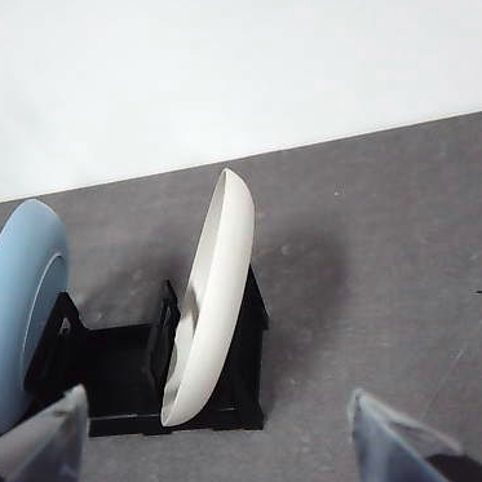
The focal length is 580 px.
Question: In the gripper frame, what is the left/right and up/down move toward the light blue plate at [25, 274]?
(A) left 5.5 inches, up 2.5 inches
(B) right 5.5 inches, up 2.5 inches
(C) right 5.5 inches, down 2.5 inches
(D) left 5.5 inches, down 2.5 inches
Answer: (D)

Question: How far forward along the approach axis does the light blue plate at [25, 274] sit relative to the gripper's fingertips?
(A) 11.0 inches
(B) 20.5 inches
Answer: (A)

